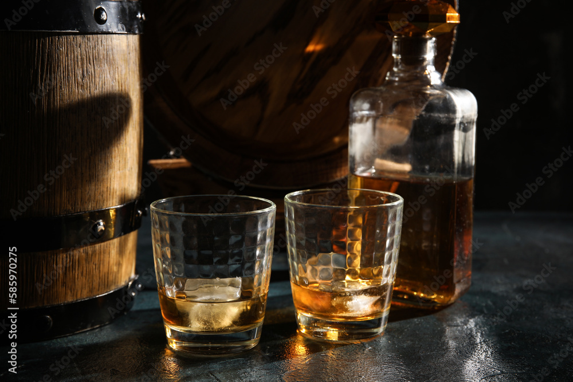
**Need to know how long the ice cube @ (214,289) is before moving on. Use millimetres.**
36 millimetres end to end.

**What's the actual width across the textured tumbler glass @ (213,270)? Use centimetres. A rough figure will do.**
Probably around 7 centimetres.

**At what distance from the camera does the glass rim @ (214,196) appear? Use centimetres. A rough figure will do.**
I'd estimate 67 centimetres.

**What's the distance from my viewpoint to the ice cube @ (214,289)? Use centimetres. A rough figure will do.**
Approximately 62 centimetres.

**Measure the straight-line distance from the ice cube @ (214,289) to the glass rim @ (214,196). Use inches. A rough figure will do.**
Around 3 inches.

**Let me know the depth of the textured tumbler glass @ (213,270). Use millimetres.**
Its depth is about 619 millimetres.

